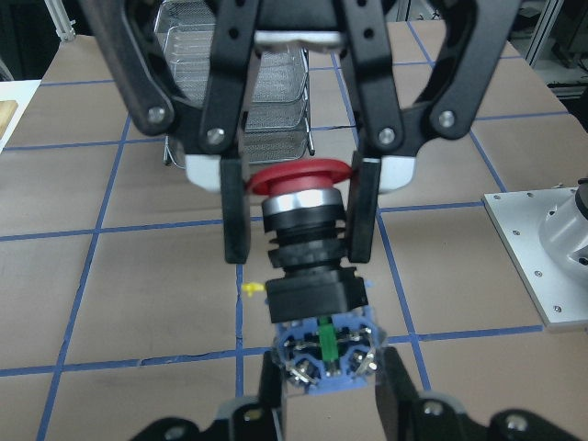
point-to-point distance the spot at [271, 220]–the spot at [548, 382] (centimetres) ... 56.4
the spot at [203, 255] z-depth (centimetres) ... 68.4
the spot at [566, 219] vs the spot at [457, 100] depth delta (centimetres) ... 50.8
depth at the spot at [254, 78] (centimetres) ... 13.7
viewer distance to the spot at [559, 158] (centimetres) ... 83.5
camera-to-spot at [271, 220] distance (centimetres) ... 14.6
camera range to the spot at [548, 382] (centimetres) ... 55.0
